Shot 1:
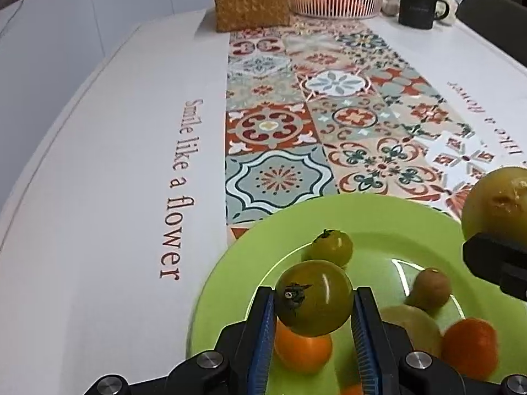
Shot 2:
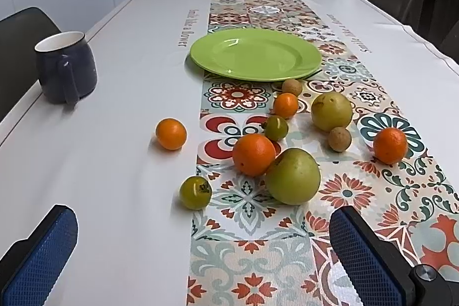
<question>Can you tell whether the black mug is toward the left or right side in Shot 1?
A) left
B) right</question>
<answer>B</answer>
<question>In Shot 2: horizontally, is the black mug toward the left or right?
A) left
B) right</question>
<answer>A</answer>
